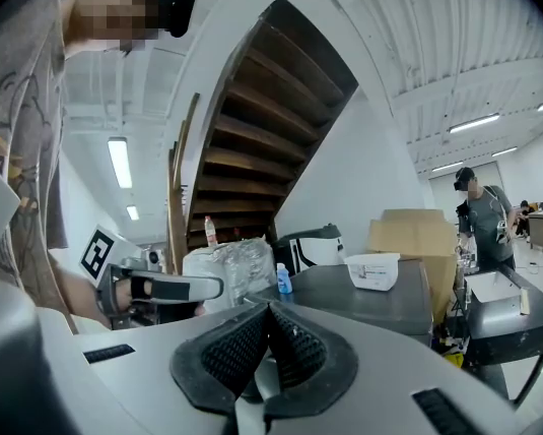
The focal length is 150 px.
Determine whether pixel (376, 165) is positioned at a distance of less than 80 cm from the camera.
nope
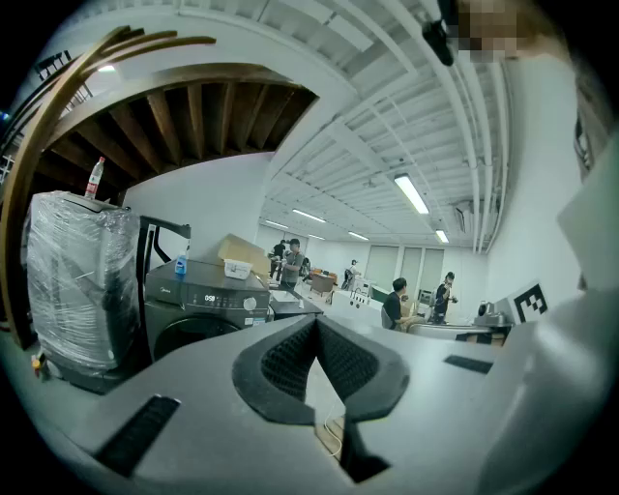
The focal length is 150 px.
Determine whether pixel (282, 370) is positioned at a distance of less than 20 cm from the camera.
yep
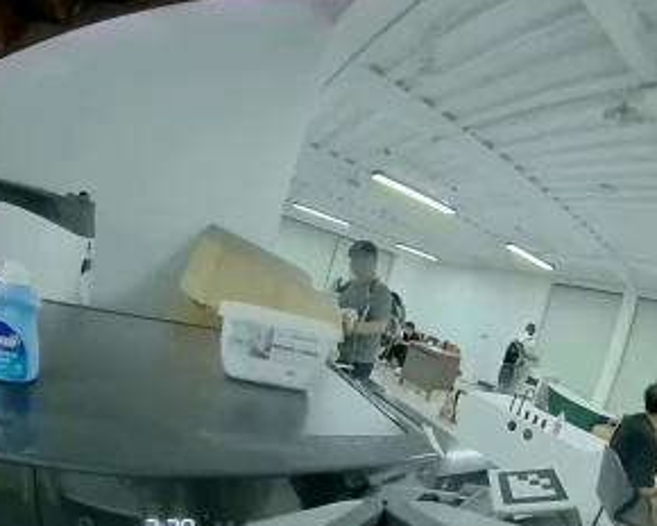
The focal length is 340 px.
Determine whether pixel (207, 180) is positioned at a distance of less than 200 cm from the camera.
yep
